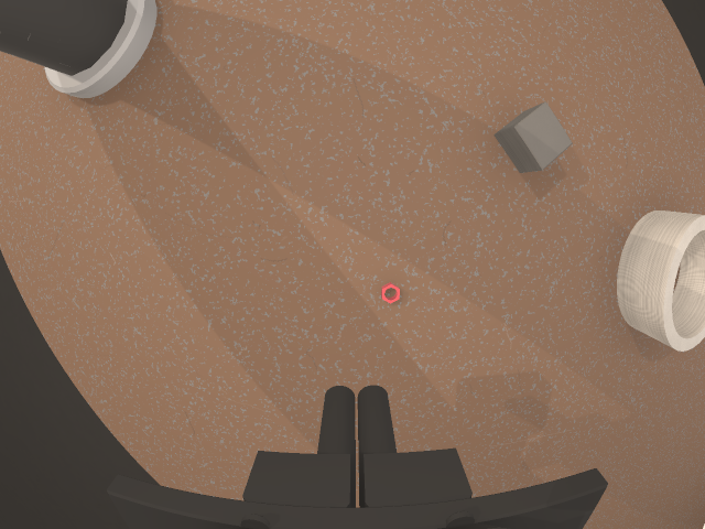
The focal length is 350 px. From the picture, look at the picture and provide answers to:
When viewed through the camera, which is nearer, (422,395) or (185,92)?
(185,92)

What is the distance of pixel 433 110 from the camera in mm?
174

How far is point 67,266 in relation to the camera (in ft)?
0.606

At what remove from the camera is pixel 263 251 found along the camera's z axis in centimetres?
18.7

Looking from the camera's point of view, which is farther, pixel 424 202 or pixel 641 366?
pixel 641 366

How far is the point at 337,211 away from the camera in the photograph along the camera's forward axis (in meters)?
0.183

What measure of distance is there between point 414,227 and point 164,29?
0.657 ft

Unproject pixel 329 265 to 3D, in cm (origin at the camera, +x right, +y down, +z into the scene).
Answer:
(-1.2, 0.0, 18.9)

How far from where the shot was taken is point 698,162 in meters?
0.179

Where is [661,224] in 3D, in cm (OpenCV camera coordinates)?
(20.6, -2.7, 16.4)

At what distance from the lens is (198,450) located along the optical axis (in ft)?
0.695

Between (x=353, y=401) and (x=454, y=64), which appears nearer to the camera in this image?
(x=353, y=401)

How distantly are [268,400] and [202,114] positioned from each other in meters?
0.178

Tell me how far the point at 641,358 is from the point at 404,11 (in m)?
0.312

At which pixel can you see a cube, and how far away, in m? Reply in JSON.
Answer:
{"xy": [533, 139], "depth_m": 0.152}

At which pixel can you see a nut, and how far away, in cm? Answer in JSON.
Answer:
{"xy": [393, 298], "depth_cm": 19.0}

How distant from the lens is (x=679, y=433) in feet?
0.765

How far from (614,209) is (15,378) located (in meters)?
1.933

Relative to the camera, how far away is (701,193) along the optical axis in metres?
0.184
